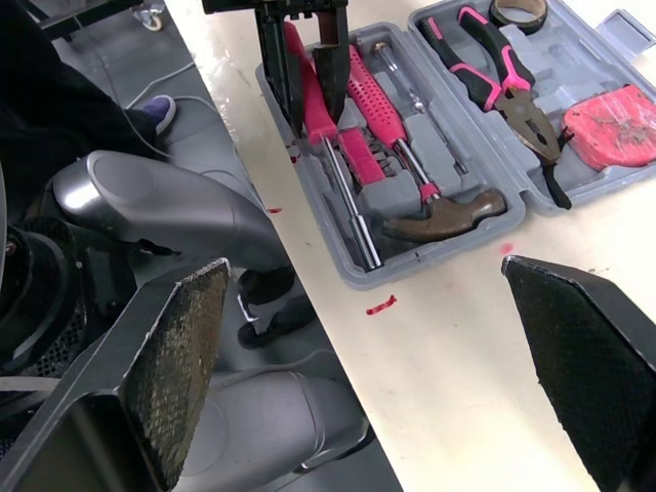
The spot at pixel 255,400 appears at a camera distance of 32 centimeters.
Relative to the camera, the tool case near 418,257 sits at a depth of 23 centimeters.
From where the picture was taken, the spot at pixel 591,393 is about 7 centimeters away.
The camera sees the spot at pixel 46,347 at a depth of 27 centimeters.
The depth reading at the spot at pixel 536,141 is 25 centimeters.
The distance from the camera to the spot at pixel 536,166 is 25 centimeters.
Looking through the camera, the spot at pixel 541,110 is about 26 centimeters away.
